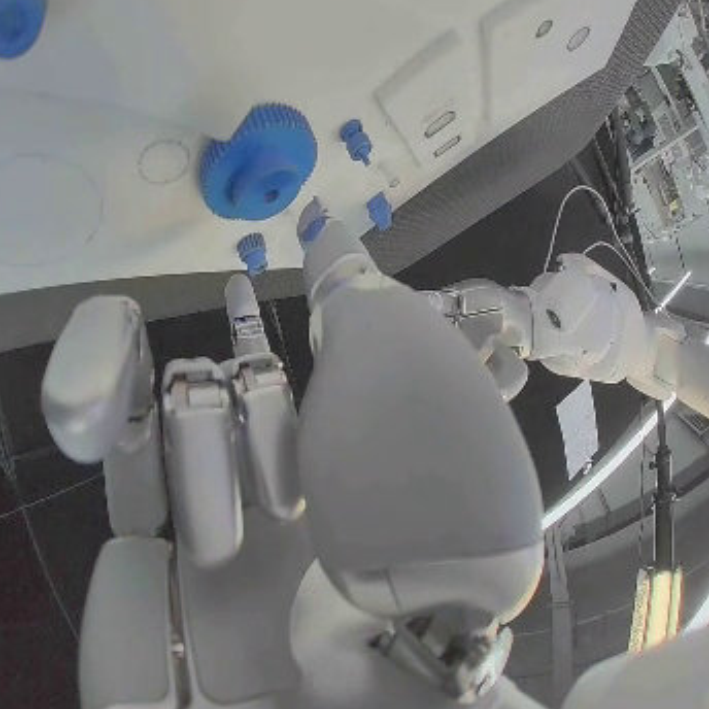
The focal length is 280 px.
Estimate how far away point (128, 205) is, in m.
0.115
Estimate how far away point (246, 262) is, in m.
0.208
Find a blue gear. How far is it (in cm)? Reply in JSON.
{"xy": [258, 163], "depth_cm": 11.5}
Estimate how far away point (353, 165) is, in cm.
18.7
